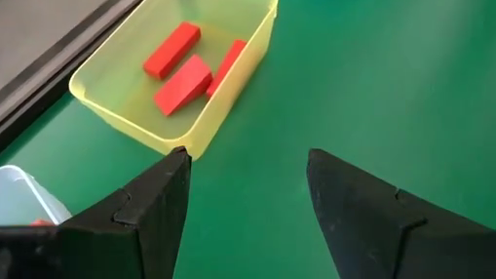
the yellow bin at pixel [238, 0] less than 19 centimetres from the end effector fingertips -> no
